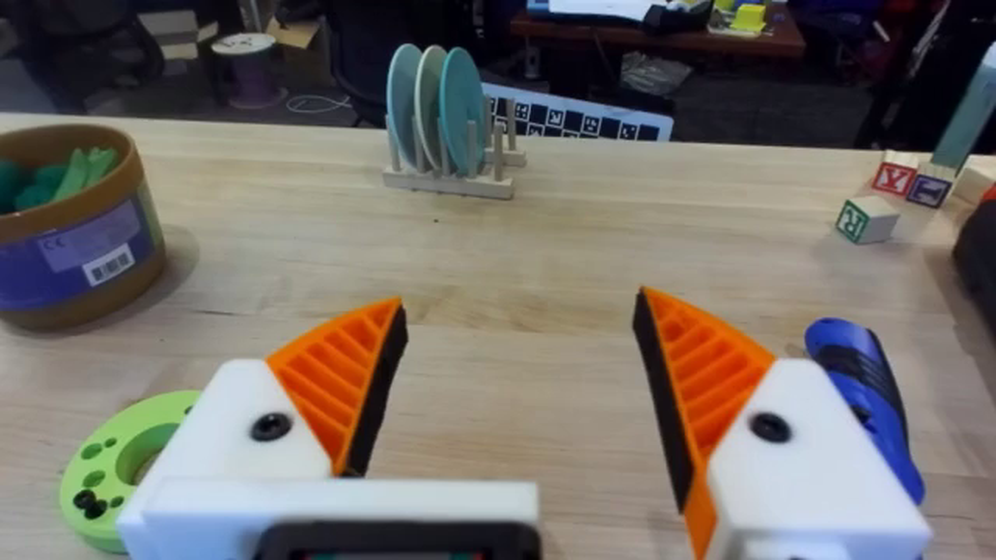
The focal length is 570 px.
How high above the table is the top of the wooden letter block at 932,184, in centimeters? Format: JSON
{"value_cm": 3}
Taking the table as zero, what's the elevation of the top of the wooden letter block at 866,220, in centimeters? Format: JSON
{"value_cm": 3}
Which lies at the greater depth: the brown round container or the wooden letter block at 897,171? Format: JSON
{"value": "wooden letter block"}
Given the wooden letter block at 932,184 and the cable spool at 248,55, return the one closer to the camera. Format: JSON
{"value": "wooden letter block"}
